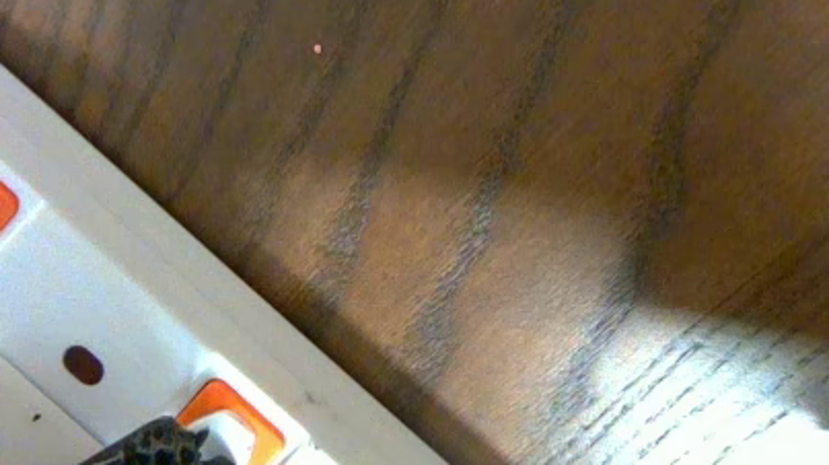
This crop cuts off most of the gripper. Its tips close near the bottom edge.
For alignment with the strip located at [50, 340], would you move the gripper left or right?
left

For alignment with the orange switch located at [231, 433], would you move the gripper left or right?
left

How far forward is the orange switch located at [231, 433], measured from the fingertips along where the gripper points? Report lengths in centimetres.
~0.6 cm

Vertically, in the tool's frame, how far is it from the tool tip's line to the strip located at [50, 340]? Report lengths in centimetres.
1.2 cm up

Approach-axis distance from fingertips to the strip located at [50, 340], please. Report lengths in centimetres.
~1.1 cm

